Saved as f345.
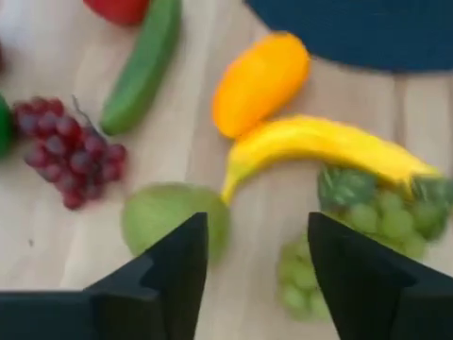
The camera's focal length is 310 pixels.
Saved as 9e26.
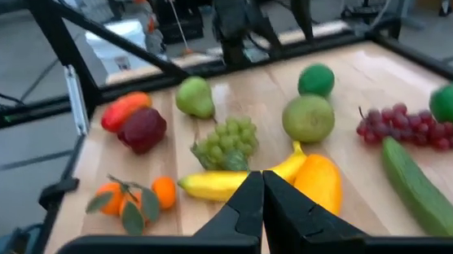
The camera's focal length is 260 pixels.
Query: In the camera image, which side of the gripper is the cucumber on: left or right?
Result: Right
